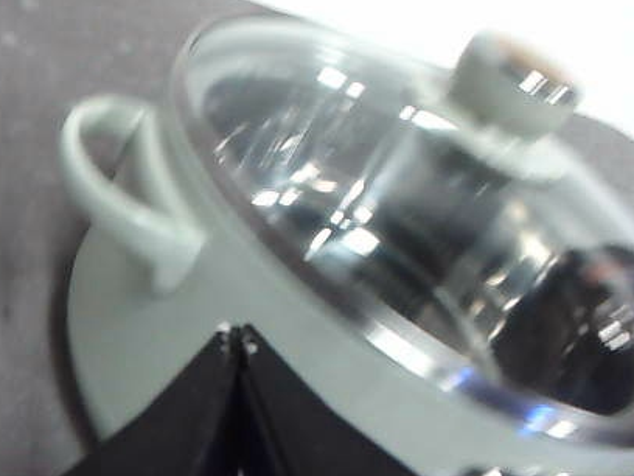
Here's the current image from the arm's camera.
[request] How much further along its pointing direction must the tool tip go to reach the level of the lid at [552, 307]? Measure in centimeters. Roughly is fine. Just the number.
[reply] 17
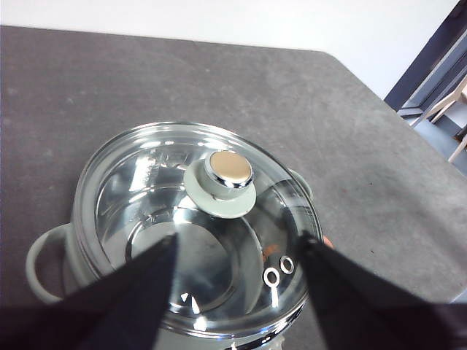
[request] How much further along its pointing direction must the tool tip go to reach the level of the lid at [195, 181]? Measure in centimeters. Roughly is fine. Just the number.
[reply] 16
